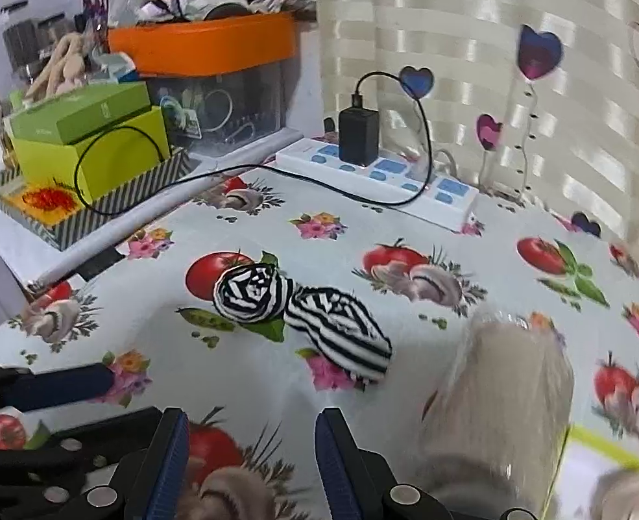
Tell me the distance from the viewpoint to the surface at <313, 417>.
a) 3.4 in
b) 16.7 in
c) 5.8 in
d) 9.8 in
d
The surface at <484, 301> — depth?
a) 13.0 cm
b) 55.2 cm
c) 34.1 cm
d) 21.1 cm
c
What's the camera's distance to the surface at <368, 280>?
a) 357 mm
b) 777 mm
a
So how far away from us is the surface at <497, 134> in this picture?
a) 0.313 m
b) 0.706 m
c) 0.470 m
c
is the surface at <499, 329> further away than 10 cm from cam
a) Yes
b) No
a
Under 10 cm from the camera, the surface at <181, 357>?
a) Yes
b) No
b
